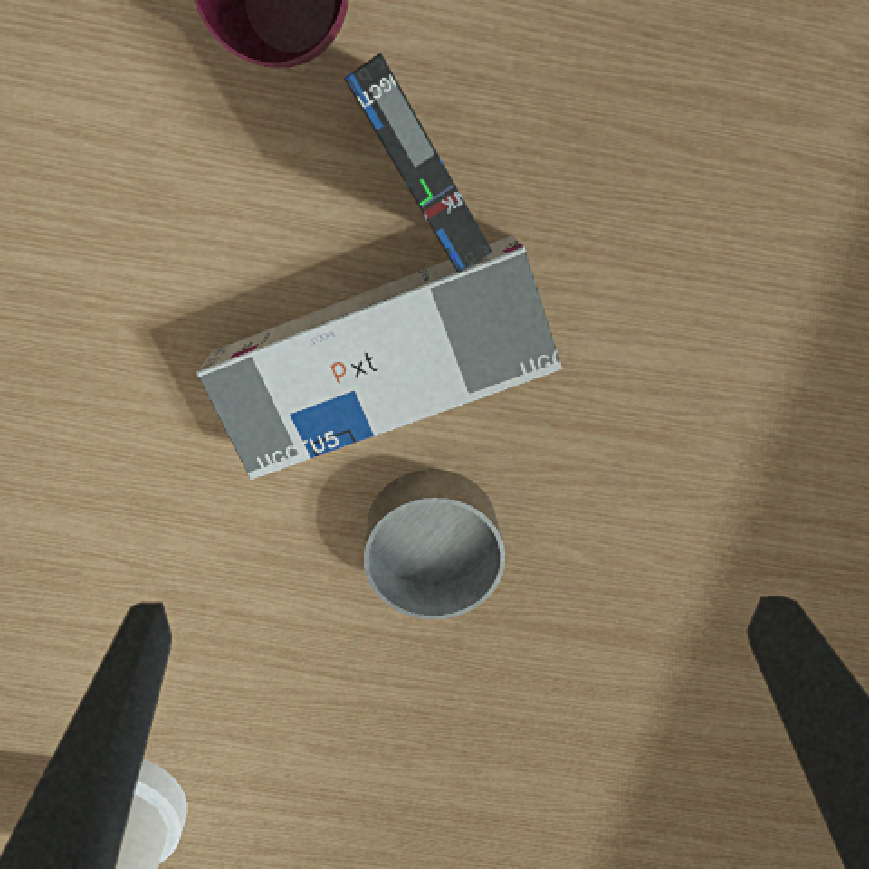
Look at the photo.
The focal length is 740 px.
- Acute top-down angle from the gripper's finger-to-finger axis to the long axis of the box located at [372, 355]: 21 degrees
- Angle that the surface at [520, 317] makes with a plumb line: 90 degrees
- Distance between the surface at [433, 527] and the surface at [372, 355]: 118mm
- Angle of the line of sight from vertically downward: 23 degrees
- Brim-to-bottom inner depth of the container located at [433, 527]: 29mm
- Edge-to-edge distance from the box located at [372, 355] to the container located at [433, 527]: 41mm
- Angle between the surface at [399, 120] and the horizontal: 0 degrees
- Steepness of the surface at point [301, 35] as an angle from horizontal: 0 degrees
